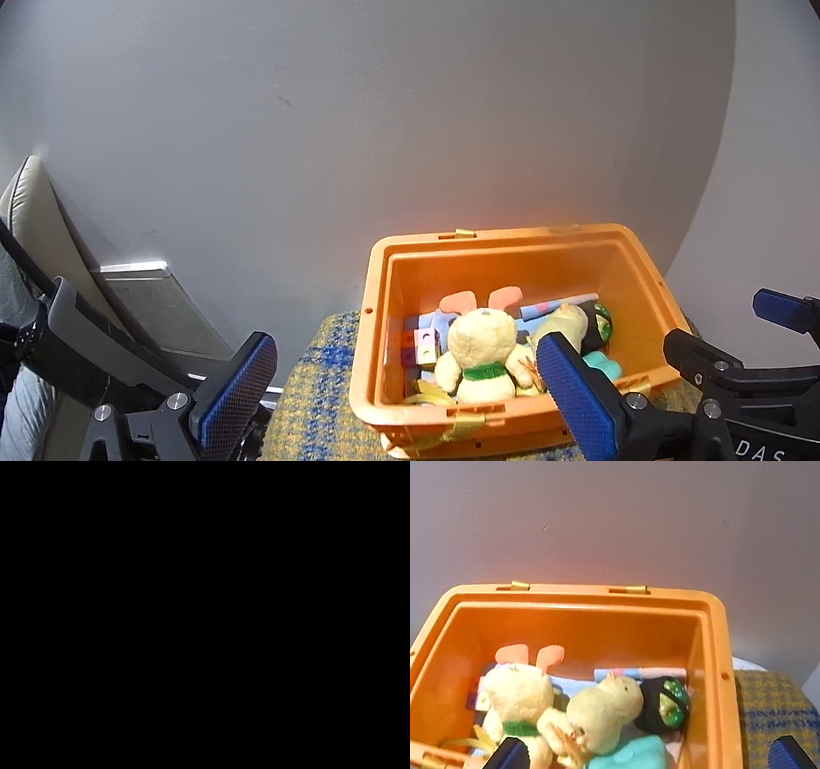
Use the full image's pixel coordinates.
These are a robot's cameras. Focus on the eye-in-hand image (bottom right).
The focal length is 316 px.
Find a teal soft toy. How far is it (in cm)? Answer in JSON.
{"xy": [629, 758], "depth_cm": 27.9}
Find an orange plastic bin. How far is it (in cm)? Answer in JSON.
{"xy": [727, 711], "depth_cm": 22.6}
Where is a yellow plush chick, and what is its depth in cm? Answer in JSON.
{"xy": [605, 709], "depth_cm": 28.8}
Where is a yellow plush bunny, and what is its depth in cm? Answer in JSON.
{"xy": [518, 699], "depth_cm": 28.5}
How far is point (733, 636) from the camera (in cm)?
42.3
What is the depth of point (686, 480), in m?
0.274
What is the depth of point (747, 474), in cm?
26.2
